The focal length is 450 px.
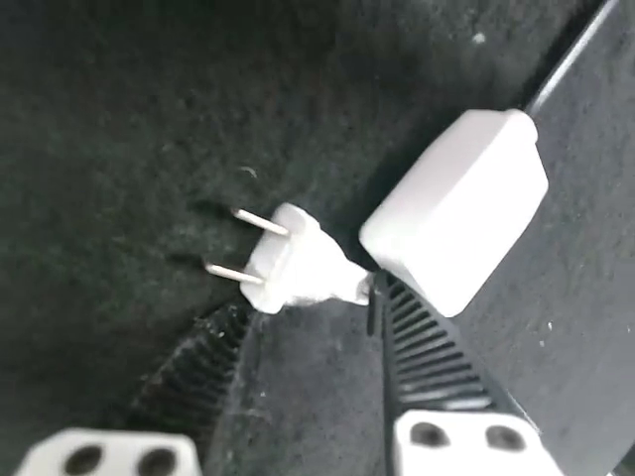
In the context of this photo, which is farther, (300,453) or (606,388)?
(606,388)

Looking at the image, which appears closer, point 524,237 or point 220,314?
point 220,314

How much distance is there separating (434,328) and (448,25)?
7.2cm

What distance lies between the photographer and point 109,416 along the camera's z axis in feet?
0.256

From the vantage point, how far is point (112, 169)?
0.278ft

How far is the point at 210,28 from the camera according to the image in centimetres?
8.3

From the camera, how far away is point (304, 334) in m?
0.130

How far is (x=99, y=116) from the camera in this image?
80 millimetres

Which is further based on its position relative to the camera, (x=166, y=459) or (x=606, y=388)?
(x=606, y=388)

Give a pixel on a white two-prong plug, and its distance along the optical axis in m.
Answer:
(289, 266), 0.103 m

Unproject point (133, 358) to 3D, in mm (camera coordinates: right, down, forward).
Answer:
(-41, 29, 104)

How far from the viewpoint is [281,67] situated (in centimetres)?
9.2

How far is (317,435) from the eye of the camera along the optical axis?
0.155 meters

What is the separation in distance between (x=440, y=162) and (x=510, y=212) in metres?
0.023

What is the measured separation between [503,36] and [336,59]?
51 millimetres

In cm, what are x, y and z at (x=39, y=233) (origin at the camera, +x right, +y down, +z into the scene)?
(-5.0, 0.0, 8.3)

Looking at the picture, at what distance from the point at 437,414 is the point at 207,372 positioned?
0.150 ft

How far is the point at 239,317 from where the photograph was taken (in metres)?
0.106
